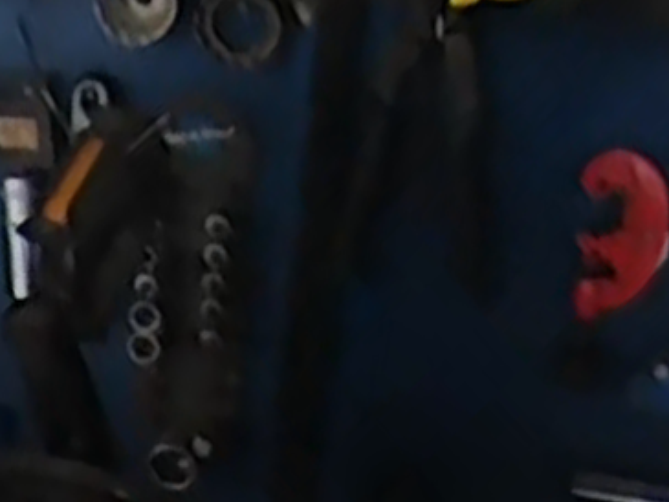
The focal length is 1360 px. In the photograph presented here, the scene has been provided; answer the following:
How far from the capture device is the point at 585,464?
87.2 centimetres

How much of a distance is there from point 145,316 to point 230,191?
0.315 feet

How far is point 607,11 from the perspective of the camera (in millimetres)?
744

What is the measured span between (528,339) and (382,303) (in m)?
0.095

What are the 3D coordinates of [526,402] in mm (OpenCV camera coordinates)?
(123, 97, 874)

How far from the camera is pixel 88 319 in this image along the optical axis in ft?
1.991

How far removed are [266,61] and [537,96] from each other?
0.164 m

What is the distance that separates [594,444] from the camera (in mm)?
866

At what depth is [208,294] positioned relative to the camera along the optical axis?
0.851m

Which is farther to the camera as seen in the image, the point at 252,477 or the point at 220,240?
the point at 252,477

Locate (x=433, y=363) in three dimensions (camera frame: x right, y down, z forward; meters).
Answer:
(0.064, 0.073, 0.881)

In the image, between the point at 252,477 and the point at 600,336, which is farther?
the point at 252,477

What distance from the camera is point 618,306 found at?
839mm

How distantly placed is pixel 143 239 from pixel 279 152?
0.680 ft

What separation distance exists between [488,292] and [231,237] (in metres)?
0.164

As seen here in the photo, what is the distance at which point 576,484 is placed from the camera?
2.877 feet

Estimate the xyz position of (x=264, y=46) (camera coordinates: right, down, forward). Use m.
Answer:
(-0.042, -0.122, 0.828)

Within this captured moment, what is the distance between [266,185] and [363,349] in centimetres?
12.9

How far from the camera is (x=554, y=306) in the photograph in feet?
2.787

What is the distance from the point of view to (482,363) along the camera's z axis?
87.3 cm
